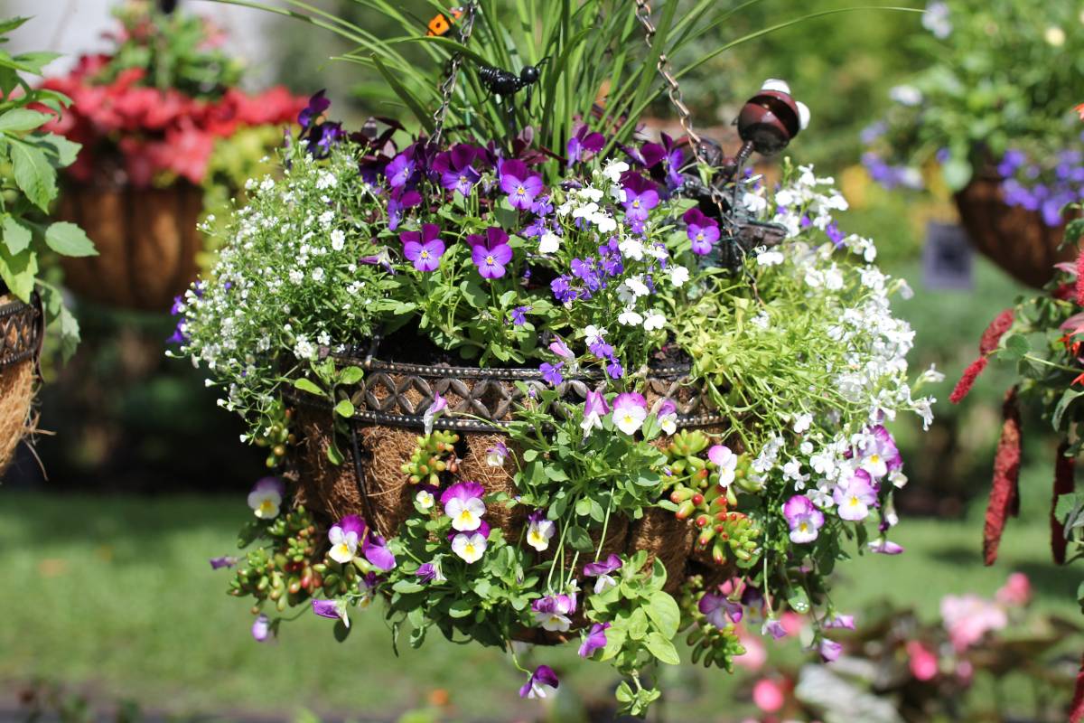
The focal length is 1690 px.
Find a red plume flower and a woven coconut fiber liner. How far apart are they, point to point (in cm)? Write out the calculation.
Red plume flower: at (1004, 478), depth ≈ 146.1 cm
Woven coconut fiber liner: at (492, 404), depth ≈ 127.4 cm
Difference across the image ≈ 44.3 cm
Depth difference = 146.1 - 127.4 = 18.7 cm
Total distance = sqrt(difference across the image^2 + depth difference^2) = sqrt(44.3^2 + 18.7^2) = 48.1 cm
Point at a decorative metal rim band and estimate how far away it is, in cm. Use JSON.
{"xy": [478, 393], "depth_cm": 127.4}
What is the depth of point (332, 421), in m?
1.33
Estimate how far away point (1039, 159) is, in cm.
213.5
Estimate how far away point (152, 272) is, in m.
2.15
